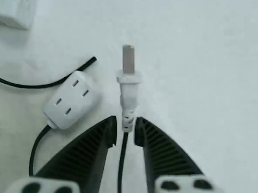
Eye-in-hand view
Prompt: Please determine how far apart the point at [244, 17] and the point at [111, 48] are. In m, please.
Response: 0.116 meters

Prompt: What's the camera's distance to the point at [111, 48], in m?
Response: 0.177 meters

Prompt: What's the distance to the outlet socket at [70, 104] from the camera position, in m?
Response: 0.160 meters

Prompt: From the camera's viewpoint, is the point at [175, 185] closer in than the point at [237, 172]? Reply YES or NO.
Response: YES

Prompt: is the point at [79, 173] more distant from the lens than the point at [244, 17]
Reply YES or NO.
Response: NO

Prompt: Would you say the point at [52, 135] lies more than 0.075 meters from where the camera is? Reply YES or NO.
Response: YES

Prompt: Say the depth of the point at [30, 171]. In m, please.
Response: 0.180 meters

